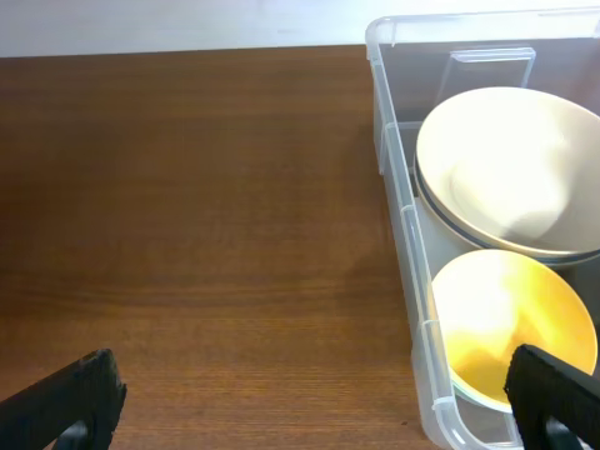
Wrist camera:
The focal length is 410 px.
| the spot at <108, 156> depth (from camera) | 50.7 centimetres |
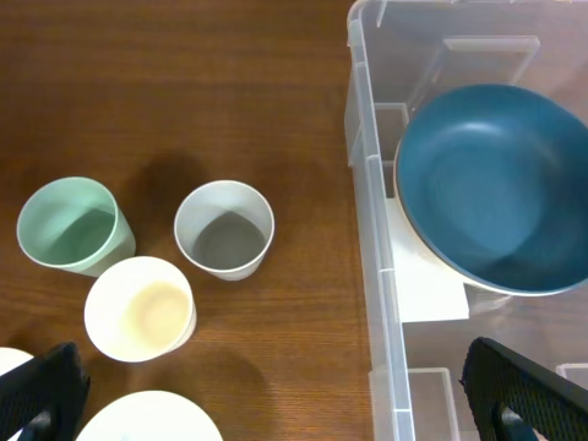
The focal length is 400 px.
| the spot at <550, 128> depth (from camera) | 38.9 centimetres |
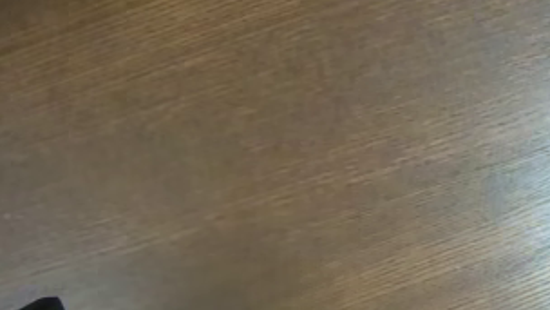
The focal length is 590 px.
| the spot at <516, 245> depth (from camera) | 27.6 centimetres |
